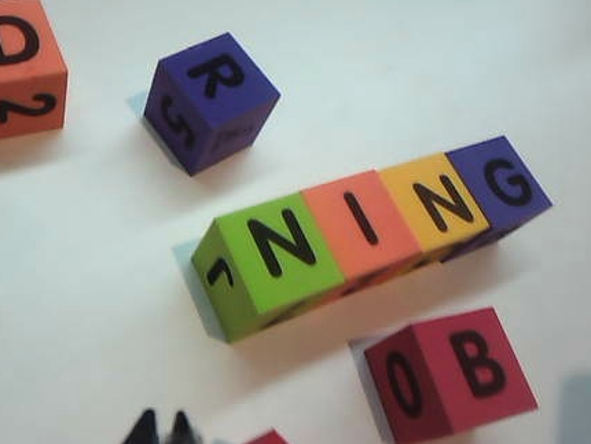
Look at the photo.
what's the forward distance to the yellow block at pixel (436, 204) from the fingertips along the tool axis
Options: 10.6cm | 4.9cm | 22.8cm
22.8cm
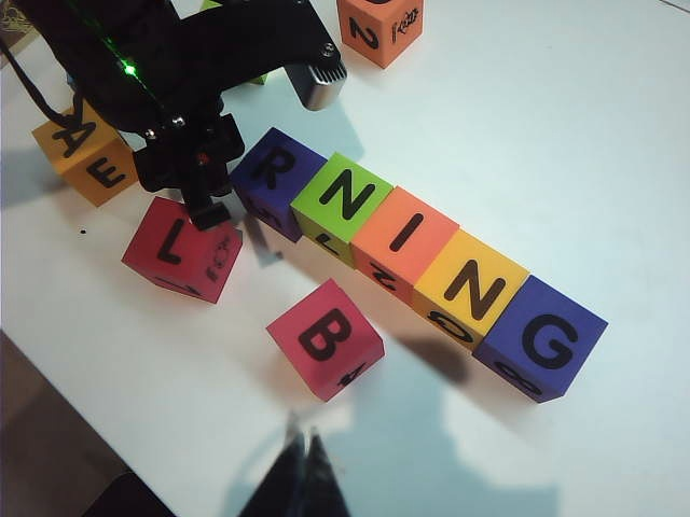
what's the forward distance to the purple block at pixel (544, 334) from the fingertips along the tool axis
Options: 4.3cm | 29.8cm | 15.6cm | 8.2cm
15.6cm
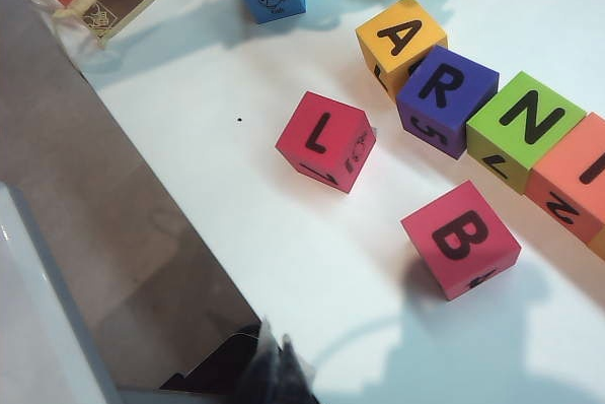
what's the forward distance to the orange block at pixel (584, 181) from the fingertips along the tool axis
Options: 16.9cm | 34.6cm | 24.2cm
16.9cm
